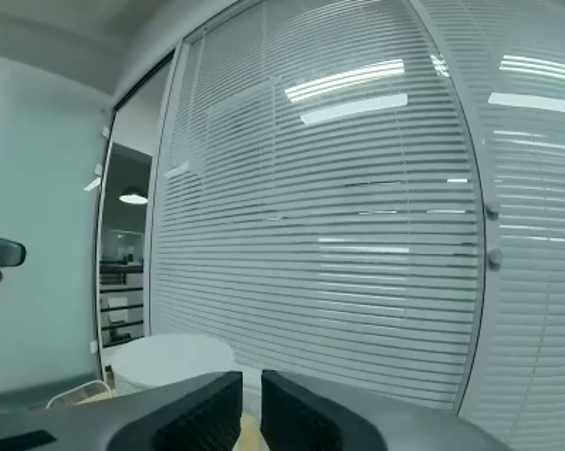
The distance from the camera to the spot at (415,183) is 478 millimetres.
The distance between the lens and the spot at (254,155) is 695 millimetres.
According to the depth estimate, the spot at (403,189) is 487 millimetres from the camera.
